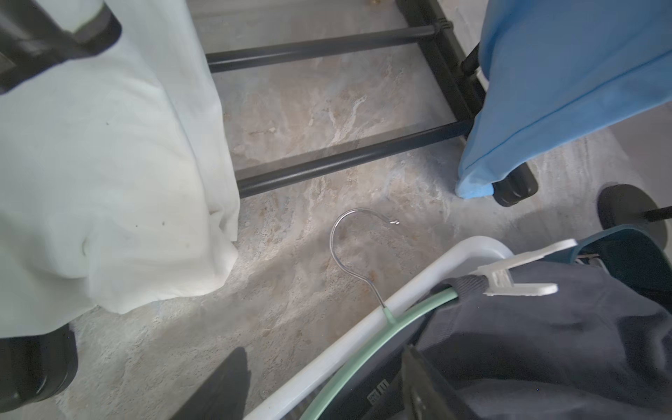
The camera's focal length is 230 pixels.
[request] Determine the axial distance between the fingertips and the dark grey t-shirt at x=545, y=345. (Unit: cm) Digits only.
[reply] 5.6
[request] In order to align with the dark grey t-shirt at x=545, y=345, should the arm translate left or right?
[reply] right
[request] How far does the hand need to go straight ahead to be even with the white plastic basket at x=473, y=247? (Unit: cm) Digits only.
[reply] 10.2
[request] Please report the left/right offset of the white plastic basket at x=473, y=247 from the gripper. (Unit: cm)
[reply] right 12.2
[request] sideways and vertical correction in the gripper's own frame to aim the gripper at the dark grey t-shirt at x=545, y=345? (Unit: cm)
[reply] right 16.7, then down 7.2
